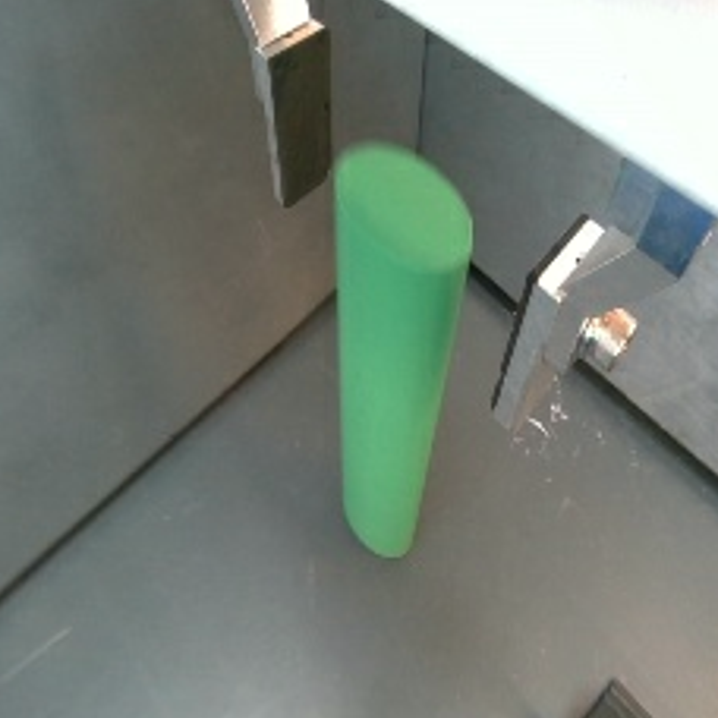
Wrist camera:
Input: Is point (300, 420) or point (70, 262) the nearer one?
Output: Point (70, 262)
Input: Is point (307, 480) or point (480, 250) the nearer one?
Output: Point (307, 480)
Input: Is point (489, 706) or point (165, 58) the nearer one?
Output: Point (489, 706)
